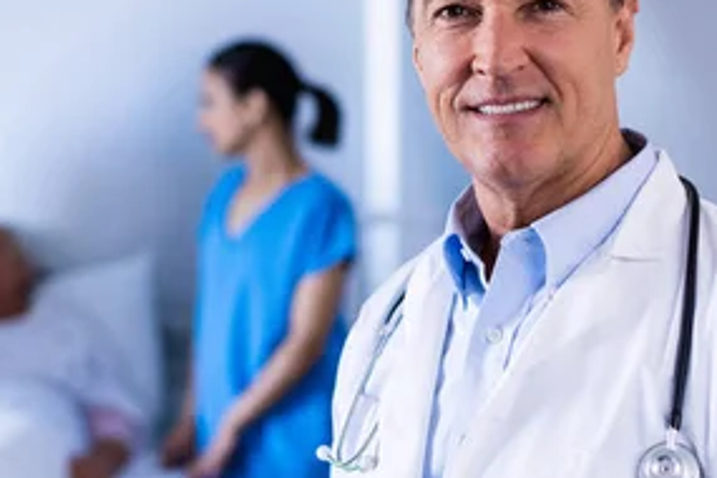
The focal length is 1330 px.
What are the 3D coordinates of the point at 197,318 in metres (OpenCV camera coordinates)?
(-0.33, 0.16, 2.73)

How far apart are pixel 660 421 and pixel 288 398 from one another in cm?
161

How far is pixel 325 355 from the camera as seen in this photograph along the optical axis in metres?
2.56

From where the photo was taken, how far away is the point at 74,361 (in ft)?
9.23

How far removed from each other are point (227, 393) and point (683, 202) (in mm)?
1624

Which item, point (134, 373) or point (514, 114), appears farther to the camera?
point (134, 373)

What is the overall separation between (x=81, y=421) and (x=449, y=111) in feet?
6.12

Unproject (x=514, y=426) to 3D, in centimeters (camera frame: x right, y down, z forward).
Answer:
(12, 14, 103)

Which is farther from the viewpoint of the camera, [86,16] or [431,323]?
[86,16]

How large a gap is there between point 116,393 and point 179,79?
2.43 feet

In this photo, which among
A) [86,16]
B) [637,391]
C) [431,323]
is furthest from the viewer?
[86,16]

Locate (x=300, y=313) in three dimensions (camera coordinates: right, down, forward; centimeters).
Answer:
(-11, 14, 252)

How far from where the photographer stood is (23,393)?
268cm

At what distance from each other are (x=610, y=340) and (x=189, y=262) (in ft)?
7.07

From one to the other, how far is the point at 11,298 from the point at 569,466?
83.0 inches

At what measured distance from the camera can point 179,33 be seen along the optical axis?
119 inches

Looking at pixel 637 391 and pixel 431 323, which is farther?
pixel 431 323

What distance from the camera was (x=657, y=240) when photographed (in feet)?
3.45

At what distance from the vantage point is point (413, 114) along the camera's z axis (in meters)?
2.44

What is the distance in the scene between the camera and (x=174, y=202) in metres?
3.08

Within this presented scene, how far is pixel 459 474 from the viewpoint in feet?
3.38

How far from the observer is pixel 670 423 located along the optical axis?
0.97m

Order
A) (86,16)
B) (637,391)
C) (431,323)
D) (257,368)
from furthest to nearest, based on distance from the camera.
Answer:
(86,16), (257,368), (431,323), (637,391)
